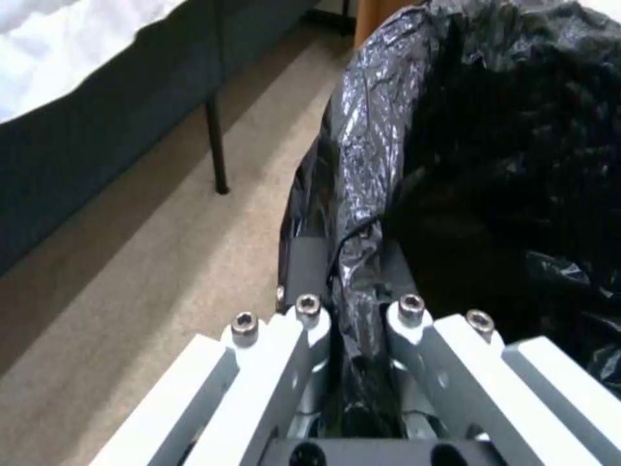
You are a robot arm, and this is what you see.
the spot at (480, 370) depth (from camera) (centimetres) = 6.7
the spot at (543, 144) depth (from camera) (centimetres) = 17.5
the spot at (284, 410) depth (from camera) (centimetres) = 7.5
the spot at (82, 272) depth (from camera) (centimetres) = 55.6
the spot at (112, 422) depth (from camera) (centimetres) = 41.9
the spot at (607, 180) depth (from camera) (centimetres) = 17.0
